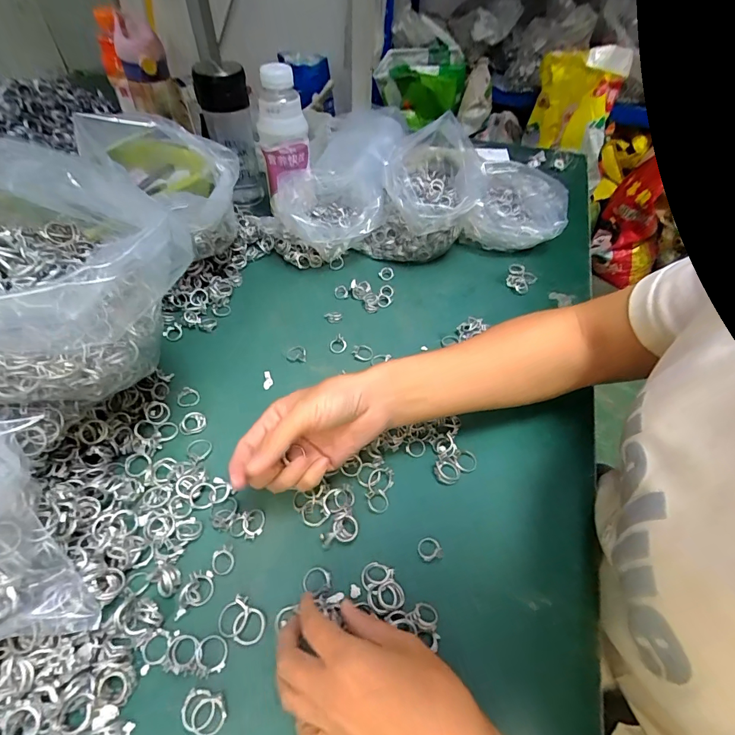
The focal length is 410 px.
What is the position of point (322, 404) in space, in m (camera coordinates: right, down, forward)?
(-0.033, 0.026, 0.295)

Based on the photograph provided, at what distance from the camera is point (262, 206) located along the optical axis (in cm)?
68.9

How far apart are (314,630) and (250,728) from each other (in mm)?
88

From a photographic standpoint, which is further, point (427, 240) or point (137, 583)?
point (427, 240)

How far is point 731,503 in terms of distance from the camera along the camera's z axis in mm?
194

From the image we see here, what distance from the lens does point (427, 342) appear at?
1.578ft

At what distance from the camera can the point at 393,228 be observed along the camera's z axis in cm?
56.0

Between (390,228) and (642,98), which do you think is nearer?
(390,228)

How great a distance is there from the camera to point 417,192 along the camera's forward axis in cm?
54.8

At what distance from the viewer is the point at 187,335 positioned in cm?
48.4

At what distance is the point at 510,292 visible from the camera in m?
0.555

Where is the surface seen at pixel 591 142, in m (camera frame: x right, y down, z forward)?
(0.760, -0.766, 1.396)

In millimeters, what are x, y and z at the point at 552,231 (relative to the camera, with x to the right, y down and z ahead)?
(258, -190, 572)

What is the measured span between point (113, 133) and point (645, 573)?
0.567 metres

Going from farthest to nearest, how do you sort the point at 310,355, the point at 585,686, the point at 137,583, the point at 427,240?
the point at 427,240 → the point at 310,355 → the point at 137,583 → the point at 585,686

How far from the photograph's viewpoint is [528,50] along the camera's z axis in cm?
150.5

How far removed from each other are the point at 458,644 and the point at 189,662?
0.614 ft

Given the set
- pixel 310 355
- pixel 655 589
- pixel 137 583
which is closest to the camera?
pixel 655 589

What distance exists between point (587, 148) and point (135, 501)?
165.8 centimetres

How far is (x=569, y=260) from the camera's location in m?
0.606

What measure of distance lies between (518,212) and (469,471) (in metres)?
0.414

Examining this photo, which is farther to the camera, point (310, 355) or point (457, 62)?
point (457, 62)

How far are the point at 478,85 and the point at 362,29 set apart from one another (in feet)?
2.847
